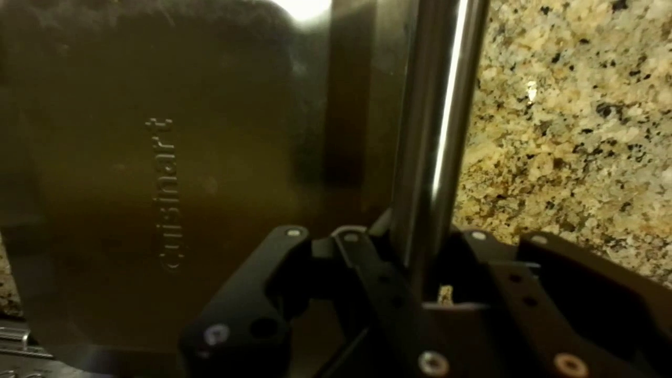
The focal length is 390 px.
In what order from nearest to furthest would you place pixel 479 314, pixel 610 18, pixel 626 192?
pixel 479 314 < pixel 610 18 < pixel 626 192

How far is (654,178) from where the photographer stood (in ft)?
1.14

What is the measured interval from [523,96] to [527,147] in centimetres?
4.5

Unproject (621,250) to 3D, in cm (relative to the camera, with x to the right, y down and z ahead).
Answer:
(27.5, 5.9, 37.4)

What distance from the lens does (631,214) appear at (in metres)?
0.36

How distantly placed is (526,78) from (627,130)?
0.10m

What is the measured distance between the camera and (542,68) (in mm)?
315

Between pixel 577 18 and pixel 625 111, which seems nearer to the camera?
pixel 577 18

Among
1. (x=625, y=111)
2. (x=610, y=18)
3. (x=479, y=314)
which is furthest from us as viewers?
(x=625, y=111)

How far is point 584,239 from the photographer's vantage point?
1.215 feet

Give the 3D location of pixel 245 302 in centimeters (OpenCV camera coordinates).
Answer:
(-2.3, 2.8, 9.5)

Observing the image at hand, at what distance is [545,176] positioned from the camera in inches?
13.72

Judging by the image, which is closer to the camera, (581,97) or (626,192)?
(581,97)

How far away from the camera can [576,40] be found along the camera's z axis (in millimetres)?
307

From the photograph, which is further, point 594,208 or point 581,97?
point 594,208

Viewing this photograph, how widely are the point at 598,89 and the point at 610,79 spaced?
1.2 centimetres

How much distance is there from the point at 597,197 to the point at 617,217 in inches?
1.24

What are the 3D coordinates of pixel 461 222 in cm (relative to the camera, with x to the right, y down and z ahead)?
(11.7, 3.1, 36.7)

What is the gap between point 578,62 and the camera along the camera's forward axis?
0.31 meters

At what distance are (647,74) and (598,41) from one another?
0.168 feet

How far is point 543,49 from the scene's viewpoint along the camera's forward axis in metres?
0.31

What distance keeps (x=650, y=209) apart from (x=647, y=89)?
11.4 cm

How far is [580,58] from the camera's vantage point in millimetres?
312
